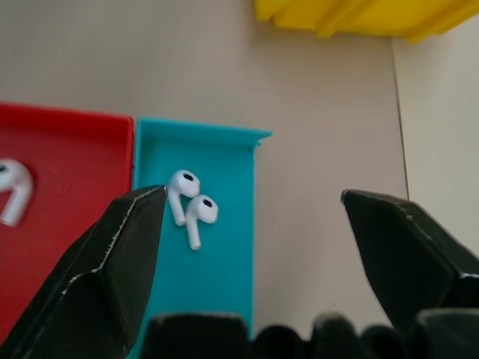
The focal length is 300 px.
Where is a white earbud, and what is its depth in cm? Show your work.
Pixel: (16, 179)
Edge pixels: (16, 161), (16, 225)
Size in the image = 225 - 161 = 64 px
True size ≈ 3.4 cm
Depth = focal length × true size / size in the image = 300 × 3.4 / 64 = 15.9 cm
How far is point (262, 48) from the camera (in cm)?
21.2
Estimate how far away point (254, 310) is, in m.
0.174
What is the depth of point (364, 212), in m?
0.089
